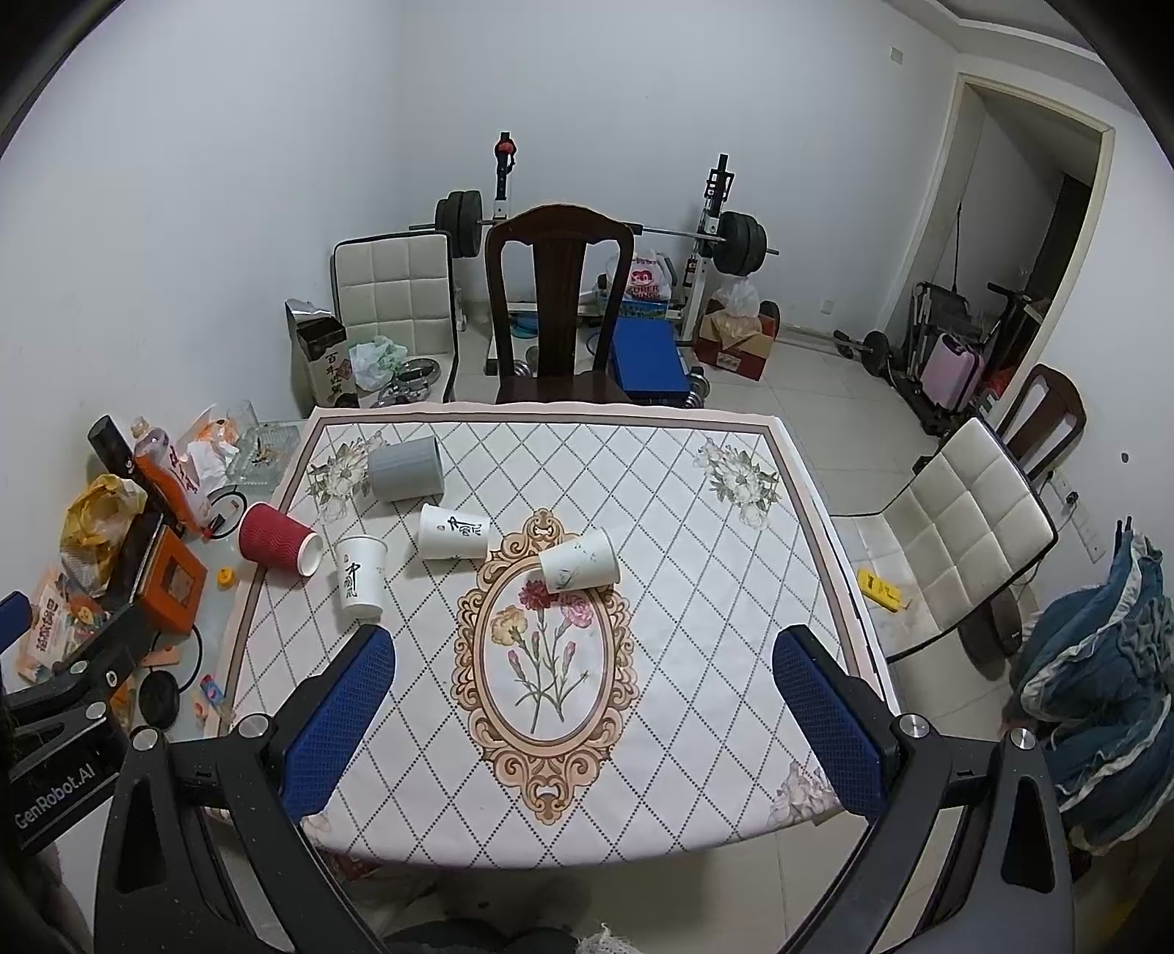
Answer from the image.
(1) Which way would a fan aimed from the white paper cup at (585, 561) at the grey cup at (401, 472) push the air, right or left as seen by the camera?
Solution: Left.
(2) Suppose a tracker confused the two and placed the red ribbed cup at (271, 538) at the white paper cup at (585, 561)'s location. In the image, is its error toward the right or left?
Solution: Right.
